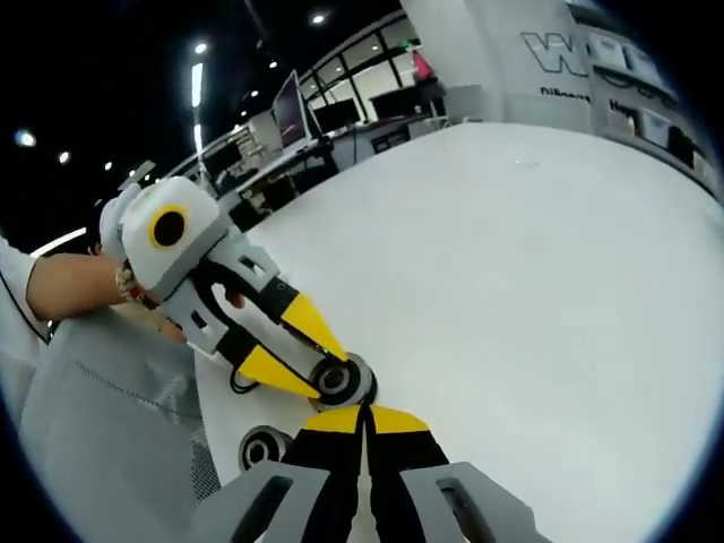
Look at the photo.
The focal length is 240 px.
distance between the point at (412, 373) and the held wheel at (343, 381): 42 mm.
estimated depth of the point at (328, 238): 320 mm.
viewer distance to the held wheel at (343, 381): 131 mm.
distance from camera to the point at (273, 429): 123 mm.
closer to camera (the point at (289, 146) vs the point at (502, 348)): The point at (502, 348).
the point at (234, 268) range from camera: 146 mm.
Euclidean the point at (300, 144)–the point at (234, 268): 645 mm.
